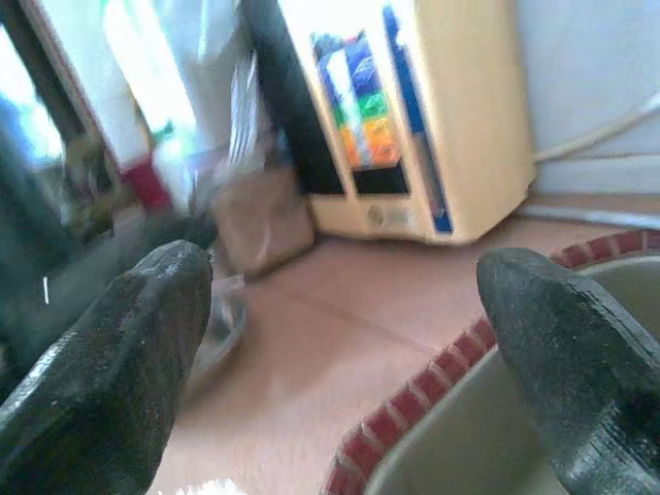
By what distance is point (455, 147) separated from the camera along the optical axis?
1.059 feet

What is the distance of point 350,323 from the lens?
33.4 centimetres

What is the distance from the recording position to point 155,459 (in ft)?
0.22

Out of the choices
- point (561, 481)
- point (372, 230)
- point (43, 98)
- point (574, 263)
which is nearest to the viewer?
point (561, 481)

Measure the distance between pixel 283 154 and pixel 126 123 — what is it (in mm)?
526

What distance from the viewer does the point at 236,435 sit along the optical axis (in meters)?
0.26

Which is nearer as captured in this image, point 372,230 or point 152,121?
point 372,230

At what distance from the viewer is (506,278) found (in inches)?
3.43

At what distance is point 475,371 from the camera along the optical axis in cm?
25.8

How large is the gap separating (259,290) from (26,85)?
2.367 feet

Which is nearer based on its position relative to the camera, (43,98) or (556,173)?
(556,173)

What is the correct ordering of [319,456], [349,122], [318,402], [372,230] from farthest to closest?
[372,230]
[349,122]
[318,402]
[319,456]

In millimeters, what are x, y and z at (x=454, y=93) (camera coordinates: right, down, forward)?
(98, -115, 317)

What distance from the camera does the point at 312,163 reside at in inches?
17.96

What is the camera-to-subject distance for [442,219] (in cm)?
34.8

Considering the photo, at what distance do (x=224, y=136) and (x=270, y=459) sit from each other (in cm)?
34.2

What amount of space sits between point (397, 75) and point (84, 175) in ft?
1.84

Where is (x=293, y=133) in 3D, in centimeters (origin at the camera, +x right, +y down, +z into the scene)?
(-3.9, -12.1, 46.3)

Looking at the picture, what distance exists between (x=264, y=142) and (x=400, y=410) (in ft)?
1.10

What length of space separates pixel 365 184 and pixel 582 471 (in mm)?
347

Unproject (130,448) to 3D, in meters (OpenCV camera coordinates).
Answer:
(-0.029, 0.031, 0.060)

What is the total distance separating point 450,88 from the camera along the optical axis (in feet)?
1.03

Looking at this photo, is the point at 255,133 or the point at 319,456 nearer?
the point at 319,456
